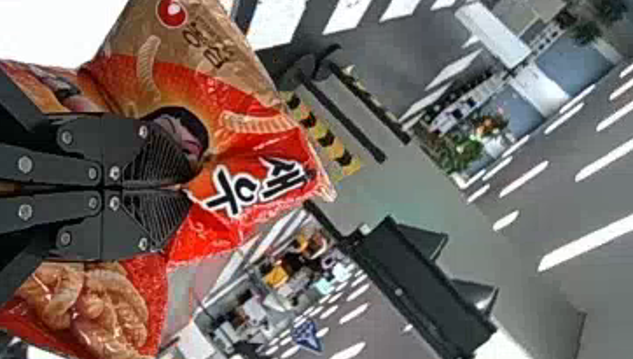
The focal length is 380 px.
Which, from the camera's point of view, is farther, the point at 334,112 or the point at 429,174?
the point at 429,174

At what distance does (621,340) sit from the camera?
2.347m

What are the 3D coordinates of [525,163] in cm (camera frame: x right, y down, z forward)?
(511.3, -38.2, 936.8)

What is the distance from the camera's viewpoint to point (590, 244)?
11.931ft

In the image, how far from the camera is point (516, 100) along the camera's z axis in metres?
12.663

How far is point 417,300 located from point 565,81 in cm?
1281.5

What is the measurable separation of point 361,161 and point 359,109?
0.684 m

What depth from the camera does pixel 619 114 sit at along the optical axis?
6936 millimetres

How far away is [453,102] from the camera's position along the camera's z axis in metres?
9.351

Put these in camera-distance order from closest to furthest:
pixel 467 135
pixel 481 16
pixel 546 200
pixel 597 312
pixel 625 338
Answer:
pixel 625 338, pixel 597 312, pixel 481 16, pixel 546 200, pixel 467 135

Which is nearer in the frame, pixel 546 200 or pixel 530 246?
pixel 530 246

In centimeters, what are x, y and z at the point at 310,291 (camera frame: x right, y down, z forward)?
(-19.9, 356.0, 1196.4)

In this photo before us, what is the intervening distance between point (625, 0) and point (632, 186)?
9450 millimetres

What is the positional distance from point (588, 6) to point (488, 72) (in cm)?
303.5

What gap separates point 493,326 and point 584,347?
1.353 meters

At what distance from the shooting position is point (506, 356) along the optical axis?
95.05 inches

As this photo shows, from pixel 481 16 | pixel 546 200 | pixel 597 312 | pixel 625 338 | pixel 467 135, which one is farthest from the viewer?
pixel 467 135

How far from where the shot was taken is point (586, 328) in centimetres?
266.8

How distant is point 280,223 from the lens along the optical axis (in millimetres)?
7069

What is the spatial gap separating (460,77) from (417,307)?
27.343ft

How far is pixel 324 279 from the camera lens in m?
12.186

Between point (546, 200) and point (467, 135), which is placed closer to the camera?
point (546, 200)

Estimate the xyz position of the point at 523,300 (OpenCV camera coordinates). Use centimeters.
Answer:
(143.9, 84.1, 263.3)
